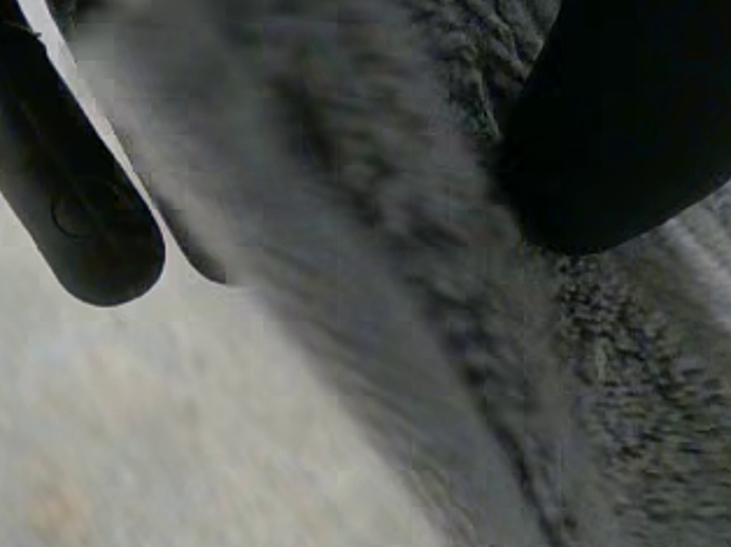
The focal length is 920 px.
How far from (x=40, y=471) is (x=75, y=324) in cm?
10.2

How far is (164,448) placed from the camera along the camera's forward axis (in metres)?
0.631

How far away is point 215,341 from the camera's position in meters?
0.652

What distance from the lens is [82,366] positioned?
2.044 feet

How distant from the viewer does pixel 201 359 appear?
64.7 centimetres

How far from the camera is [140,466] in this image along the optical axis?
625 mm

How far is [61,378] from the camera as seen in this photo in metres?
0.618

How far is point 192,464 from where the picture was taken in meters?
0.635

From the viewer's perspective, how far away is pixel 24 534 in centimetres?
59.7

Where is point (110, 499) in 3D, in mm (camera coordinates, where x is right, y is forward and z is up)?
(-174, 616, -154)

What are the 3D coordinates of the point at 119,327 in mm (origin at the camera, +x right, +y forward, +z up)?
(-172, 634, -38)

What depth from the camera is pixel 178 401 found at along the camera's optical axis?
63.8 centimetres

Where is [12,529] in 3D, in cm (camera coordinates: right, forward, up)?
(-23.4, 59.5, -17.0)
